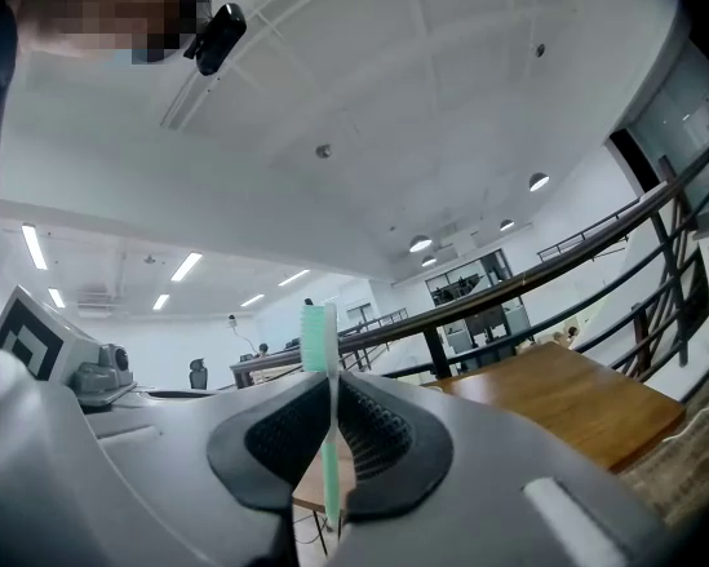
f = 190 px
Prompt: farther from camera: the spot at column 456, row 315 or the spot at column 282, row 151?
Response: The spot at column 282, row 151

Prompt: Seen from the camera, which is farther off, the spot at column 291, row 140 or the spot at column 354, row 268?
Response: The spot at column 354, row 268

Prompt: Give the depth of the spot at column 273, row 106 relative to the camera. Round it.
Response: 5 feet

